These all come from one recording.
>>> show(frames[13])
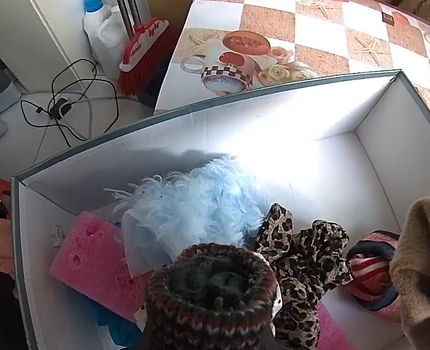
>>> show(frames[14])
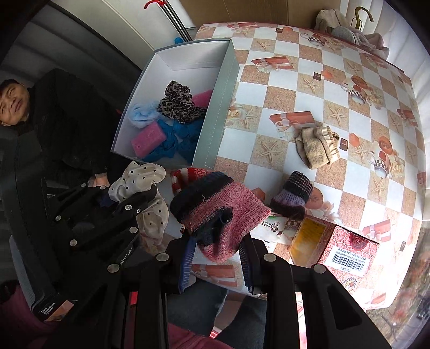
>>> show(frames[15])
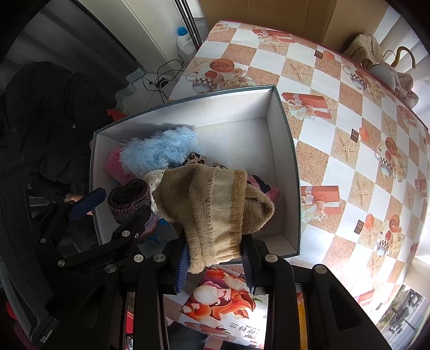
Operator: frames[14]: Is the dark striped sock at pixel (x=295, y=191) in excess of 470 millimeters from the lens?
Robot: no
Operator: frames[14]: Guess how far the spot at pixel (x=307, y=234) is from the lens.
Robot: approximately 203 millimeters
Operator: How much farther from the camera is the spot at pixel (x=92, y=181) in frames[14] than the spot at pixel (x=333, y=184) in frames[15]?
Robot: 326 millimeters
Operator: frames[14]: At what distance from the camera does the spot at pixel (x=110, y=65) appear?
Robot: approximately 726 millimeters
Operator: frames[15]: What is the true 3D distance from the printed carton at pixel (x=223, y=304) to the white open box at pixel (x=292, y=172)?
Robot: approximately 203 millimeters
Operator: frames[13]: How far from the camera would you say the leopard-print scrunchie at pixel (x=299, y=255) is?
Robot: approximately 204 millimeters
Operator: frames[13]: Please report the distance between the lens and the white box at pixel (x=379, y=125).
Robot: approximately 242 millimeters
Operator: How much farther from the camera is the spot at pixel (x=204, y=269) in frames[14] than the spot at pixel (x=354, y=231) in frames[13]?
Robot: 57 millimeters
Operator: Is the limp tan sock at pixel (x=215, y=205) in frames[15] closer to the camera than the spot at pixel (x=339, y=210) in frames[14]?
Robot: yes
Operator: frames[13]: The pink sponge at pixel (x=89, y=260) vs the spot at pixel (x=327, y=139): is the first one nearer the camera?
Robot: yes
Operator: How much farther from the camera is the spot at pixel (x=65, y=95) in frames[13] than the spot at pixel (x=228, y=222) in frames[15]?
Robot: 868 millimeters
